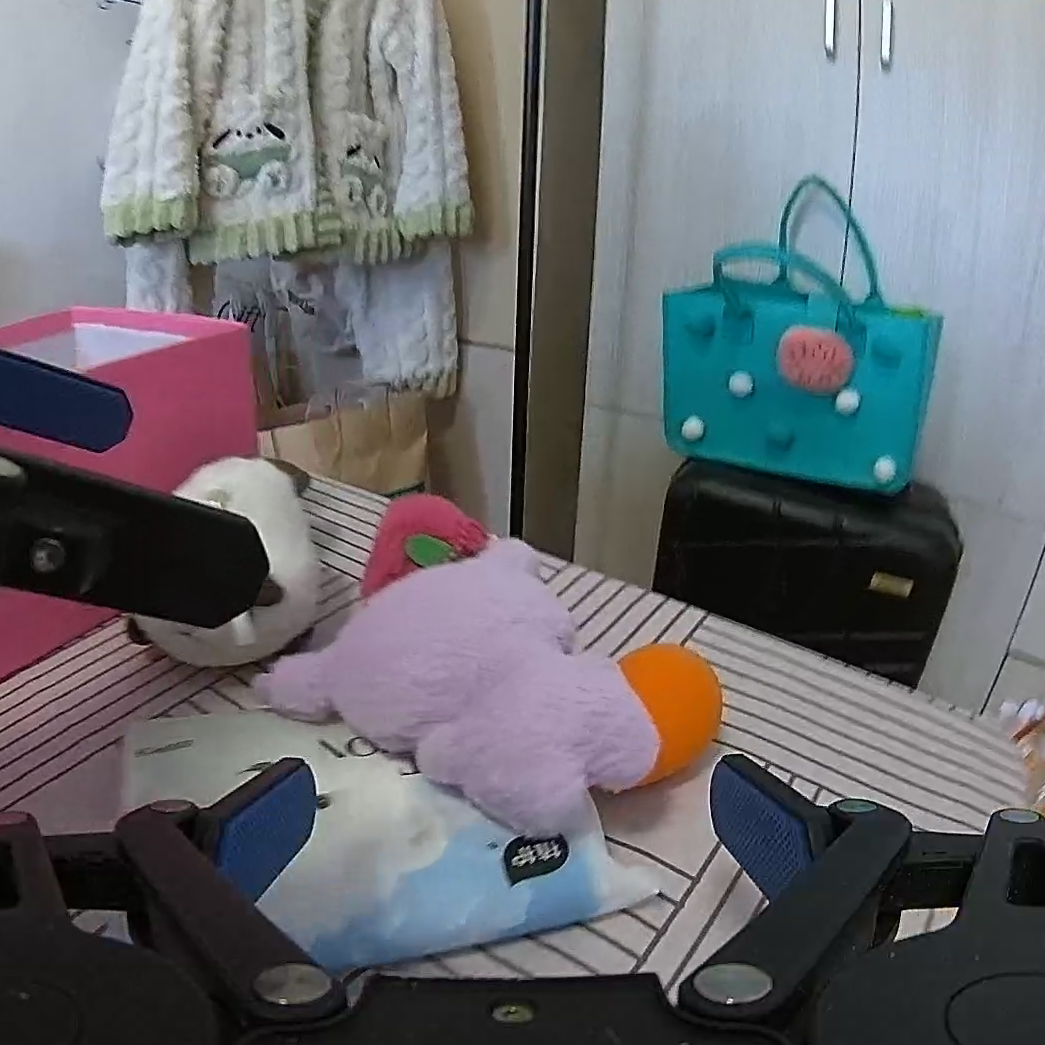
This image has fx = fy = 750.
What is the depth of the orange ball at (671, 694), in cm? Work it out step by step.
Real size ≈ 3.9 cm
Edges: (663, 644), (685, 770)
Apparent size = sqrt((685 - 663)^2 + (770 - 644)^2) = 128 px
Distance = focal length * real size / apparent size = 750 * 3.9 / 128 = 22.9 cm
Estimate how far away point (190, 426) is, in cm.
28.8
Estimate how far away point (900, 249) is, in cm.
72.3
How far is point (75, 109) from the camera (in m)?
1.017
